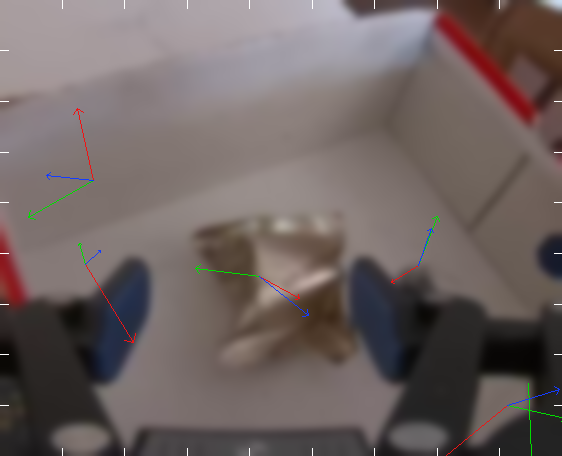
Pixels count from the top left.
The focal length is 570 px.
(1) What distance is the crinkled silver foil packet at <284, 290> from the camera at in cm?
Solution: 28 centimeters
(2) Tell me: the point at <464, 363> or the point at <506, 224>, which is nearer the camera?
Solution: the point at <464, 363>
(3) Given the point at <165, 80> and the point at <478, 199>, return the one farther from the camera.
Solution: the point at <478, 199>
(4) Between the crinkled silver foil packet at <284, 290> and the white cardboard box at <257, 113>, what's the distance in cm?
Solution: 11 centimeters
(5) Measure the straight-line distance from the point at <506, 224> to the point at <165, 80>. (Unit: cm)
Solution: 22 centimeters
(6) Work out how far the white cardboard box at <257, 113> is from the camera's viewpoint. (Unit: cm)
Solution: 32 centimeters
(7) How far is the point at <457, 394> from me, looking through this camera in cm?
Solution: 7 centimeters
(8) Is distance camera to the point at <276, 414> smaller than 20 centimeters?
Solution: no
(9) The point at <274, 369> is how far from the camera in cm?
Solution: 30 centimeters
